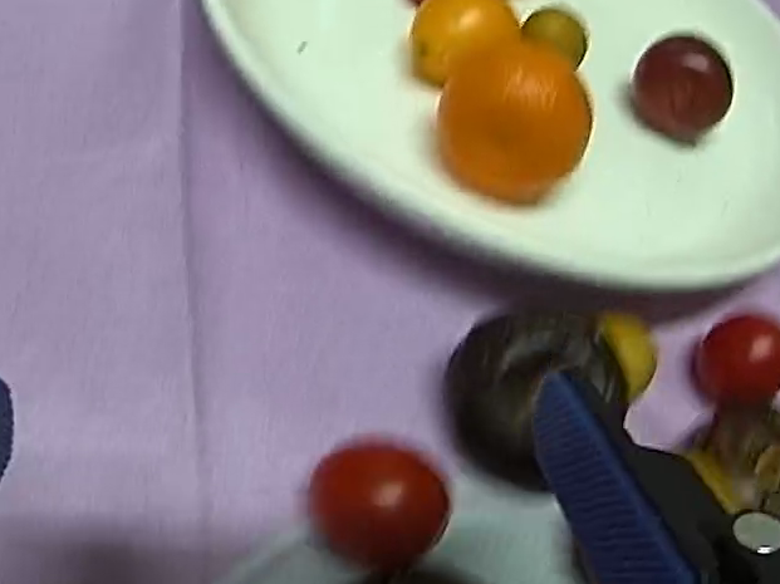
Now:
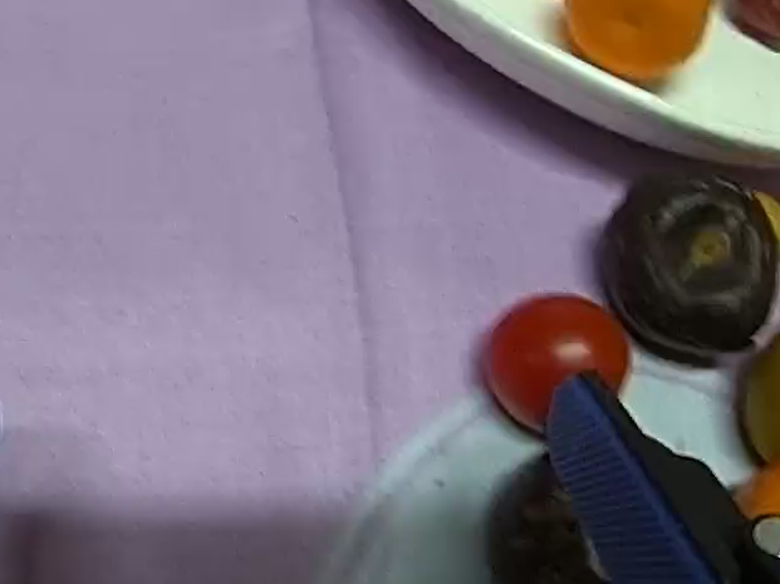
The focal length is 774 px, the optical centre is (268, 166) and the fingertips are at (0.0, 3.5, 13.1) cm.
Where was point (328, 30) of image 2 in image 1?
[200, 145]
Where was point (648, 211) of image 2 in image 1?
[490, 352]
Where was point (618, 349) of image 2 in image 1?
[439, 496]
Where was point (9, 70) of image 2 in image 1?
out of view
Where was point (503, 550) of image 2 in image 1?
out of view
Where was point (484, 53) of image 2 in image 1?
[343, 180]
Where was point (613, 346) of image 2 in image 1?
[433, 492]
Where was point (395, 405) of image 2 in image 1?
[224, 531]
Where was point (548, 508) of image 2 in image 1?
out of view
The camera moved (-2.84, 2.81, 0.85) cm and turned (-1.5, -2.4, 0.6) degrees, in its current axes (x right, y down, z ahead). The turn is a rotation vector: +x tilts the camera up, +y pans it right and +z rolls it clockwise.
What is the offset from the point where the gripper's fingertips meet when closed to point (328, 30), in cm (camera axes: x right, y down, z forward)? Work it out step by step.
Same point in image 1: (200, 145)
Lens distortion: small
With the camera's turn undone = (200, 145) rotated by (1.5, 2.4, -0.6) degrees = (232, 125)
Disparity in x = 232 - 328 = -96 px
Pixels from centre = 232 - 268 = -36 px
Depth = (focal length * move right - pixels from centre * move ahead) / disparity = (774 * (-2.84) - (-36) * 0.85) / (-96) = (-2198.16 - (-30.6)) / (-96) = -2167.56 / (-96) = 22.6 cm
Right of the camera = (x - centre x) * depth / focal length = (328 - 268) * 22.6 / 774 = 1.8 cm
Down from the camera = (y - centre y) * depth / focal length = (30 - 166) * 22.6 / 774 = -4.0 cm
From the fingertips = (right, down, depth) - fingertips = (1.8, -4.0, 22.6) - (0.0, 3.5, 13.1) = (1.8, -7.5, 9.5) cm
Would the fingertips close on that exact spot? no
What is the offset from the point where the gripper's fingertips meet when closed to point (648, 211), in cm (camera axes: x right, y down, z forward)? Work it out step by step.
Same point in image 1: (490, 352)
Lens distortion: too large to triangulate
Depth by eye ~ 16.2 cm
Right of the camera ~ 8.7 cm
Down from the camera ~ 1.0 cm
From the fingertips = (right, down, depth) - fingertips = (8.7, 1.0, 16.2) - (0.0, 3.5, 13.1) = (8.7, -2.5, 3.1) cm
Would the fingertips close on that exact spot? no
